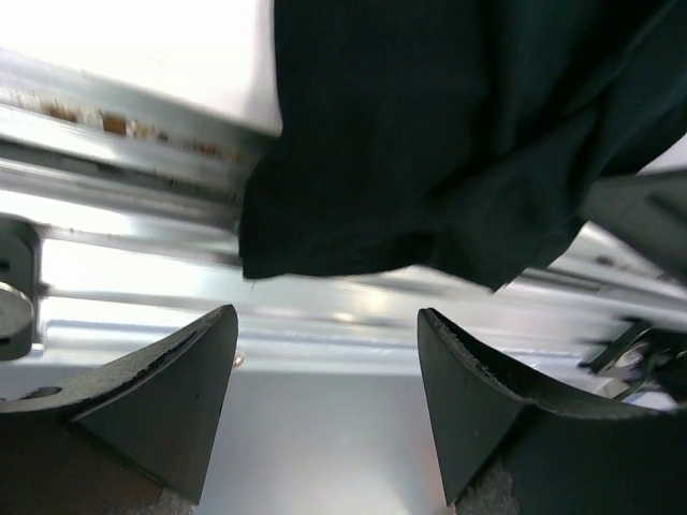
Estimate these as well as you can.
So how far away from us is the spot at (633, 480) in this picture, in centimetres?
4.3 cm

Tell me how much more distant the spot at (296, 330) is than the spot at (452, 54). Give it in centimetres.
8.3 cm

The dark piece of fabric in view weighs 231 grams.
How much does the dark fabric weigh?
231 grams

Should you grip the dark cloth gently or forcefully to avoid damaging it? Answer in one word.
Gently

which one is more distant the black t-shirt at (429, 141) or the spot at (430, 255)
The spot at (430, 255)

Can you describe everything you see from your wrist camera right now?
A piece of dark fabric hangs down from the top of the view, in front of a shiny metallic surface with ridges or rails running across it. Two dark gripper fingers reach in from the bottom corners, and there are black fittings at the left and right edges. The metal has some brownish specks on it near the upper left.

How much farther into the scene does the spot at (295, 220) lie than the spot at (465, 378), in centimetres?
8.3 cm

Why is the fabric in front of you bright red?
The fabric isn't bright red; it's a very dark, nearly black colour.

